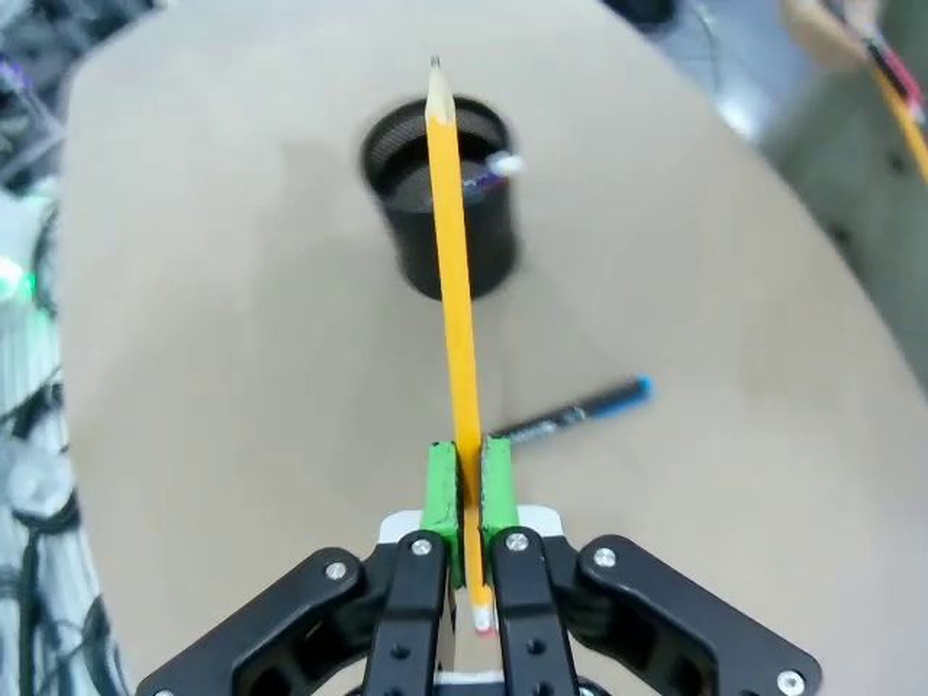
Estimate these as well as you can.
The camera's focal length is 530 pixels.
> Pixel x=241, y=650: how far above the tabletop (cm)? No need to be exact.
Approximately 22 centimetres
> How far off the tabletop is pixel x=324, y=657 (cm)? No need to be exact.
Approximately 20 centimetres
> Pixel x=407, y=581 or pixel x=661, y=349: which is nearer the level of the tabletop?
Pixel x=661, y=349
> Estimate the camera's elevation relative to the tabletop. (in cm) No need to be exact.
Approximately 30 centimetres
